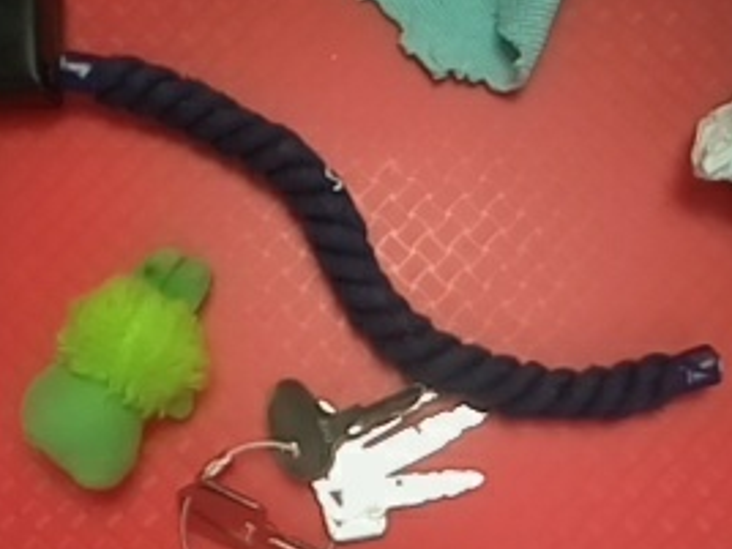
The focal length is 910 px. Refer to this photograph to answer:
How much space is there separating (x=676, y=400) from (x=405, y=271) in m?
0.095

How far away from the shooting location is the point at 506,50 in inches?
11.92

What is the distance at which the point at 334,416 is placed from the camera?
27.9cm

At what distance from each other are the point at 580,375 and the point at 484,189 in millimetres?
68

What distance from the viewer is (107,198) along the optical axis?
29.7 cm

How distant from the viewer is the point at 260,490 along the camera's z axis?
0.909 feet

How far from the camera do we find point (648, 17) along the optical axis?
309mm

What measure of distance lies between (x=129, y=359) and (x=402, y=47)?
13.4 cm

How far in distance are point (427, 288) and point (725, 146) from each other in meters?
0.101

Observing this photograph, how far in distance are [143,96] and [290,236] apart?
6.3 centimetres

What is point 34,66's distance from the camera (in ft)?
0.936

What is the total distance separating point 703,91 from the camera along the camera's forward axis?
0.995ft

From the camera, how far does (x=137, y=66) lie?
0.294 m

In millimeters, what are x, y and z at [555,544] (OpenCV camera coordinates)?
(60, 84, 273)

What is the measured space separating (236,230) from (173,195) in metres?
0.023

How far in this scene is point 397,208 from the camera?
0.296 m

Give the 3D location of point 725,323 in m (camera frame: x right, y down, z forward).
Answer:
(0.115, 0.015, 0.287)

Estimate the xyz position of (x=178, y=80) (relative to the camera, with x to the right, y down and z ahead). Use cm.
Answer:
(-5.8, -6.0, 29.3)
